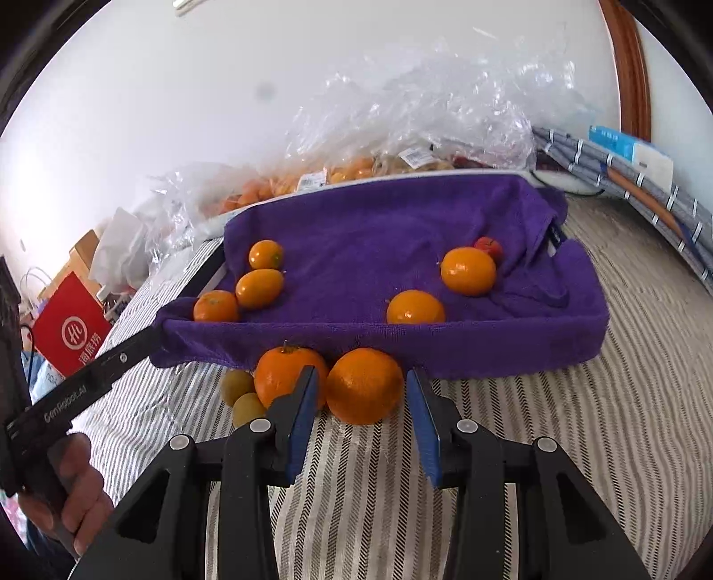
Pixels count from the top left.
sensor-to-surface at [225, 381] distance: 15.4 centimetres
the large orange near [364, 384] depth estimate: 11.8 centimetres
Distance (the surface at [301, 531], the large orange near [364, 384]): 8.4 centimetres
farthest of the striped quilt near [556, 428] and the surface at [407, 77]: the surface at [407, 77]
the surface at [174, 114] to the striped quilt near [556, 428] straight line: 71.3 centimetres
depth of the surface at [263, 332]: 15.6 centimetres
